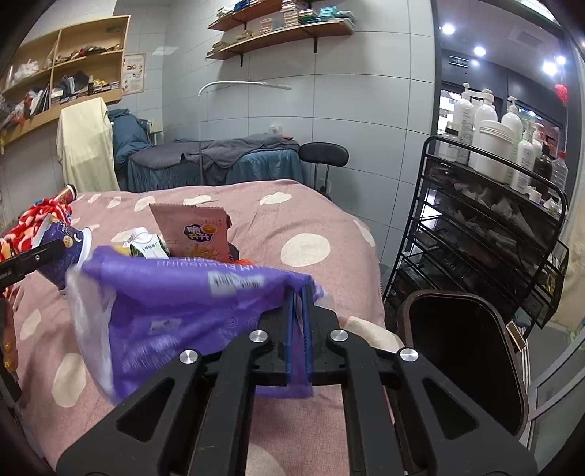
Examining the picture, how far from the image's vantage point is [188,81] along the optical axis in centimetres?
181.2

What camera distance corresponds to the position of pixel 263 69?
4.336 ft

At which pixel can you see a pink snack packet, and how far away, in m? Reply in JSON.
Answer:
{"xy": [197, 231], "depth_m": 0.241}

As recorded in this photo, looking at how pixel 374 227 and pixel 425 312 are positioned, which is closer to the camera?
pixel 425 312

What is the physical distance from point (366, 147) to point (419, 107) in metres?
0.408

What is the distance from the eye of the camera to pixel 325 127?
1.290 metres

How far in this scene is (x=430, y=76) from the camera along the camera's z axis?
793mm

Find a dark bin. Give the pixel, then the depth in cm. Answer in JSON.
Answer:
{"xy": [468, 344], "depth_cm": 30.2}

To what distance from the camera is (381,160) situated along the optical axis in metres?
1.185

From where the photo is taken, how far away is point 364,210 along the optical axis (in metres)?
1.376

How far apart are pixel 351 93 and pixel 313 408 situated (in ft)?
4.578

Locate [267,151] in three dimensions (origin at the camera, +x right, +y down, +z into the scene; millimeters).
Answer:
(-149, -442, 1103)

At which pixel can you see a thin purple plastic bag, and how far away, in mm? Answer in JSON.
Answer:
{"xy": [176, 304], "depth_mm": 93}

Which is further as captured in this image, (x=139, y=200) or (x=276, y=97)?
(x=276, y=97)

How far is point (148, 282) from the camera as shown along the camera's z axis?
8.7cm

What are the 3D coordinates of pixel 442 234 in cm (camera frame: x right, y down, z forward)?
(46.1, -0.6, 60.4)

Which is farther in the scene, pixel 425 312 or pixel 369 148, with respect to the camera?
pixel 369 148

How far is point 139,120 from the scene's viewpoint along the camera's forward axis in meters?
1.970

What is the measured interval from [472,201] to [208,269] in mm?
629

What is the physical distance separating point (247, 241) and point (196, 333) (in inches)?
10.23
